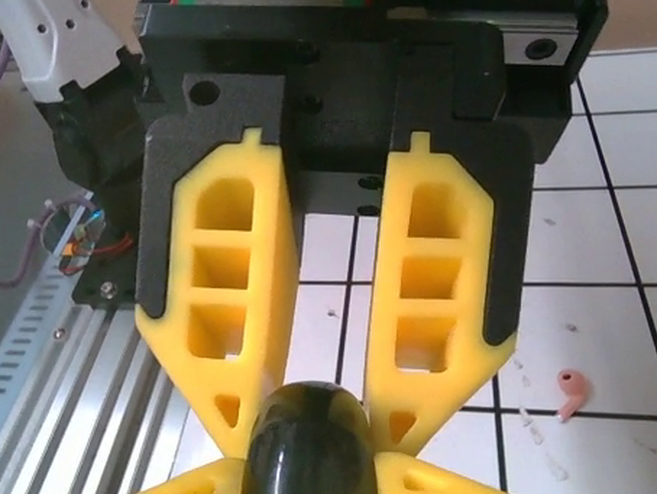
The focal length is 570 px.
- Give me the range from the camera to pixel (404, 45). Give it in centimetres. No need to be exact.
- I'd say 11 centimetres.
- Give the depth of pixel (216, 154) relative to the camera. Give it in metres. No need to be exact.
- It's 0.11 metres away.
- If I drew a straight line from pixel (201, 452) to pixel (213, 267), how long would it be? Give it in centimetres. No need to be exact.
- Close to 28 centimetres.
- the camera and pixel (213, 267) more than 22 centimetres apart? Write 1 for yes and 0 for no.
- 0
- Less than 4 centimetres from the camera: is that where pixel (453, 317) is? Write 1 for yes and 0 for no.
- 0
